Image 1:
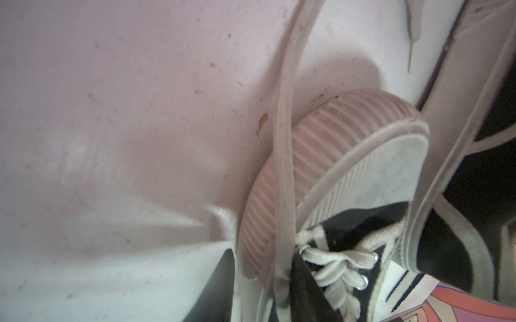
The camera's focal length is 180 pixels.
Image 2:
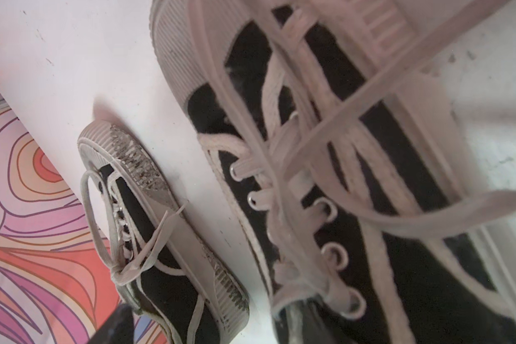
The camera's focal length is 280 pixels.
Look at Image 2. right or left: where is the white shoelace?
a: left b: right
a
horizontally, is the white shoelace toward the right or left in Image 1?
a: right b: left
a
